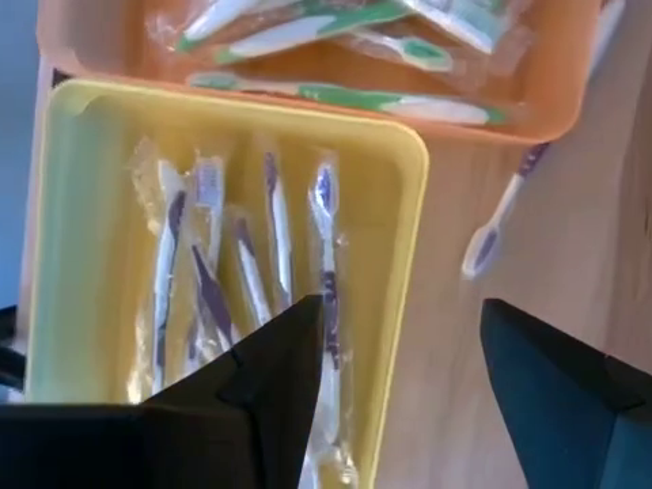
Operator: For this photo, is pixel (x=447, y=359) or pixel (x=204, y=106) closer to the camera?
Robot: It looks like pixel (x=204, y=106) is nearer.
Operator: Please estimate how far the yellow bin at (x=220, y=272) lies from the orange bin at (x=333, y=55).
Robot: My estimate is 14.3 cm.
Operator: What's the camera's distance to the orange bin at (x=333, y=55)?
Robot: 25.4 cm from the camera.
Operator: Okay, the yellow bin at (x=220, y=272) versus pixel (x=573, y=26): which one's closer to the camera?
Robot: Pixel (x=573, y=26) sits closer.
Operator: How far does the camera sit from pixel (x=292, y=53)?
Robot: Its depth is about 25.6 cm.
Operator: How far apart, point to point, are pixel (x=573, y=26) and pixel (x=141, y=173)?
Robot: I'd say 24.4 cm.
Operator: How far from the camera would you say pixel (x=141, y=173) is?
Robot: The camera is 26.4 cm from pixel (x=141, y=173).
Operator: Are the camera and pixel (x=524, y=287) less than 10 cm apart? Return a boolean.
Robot: False
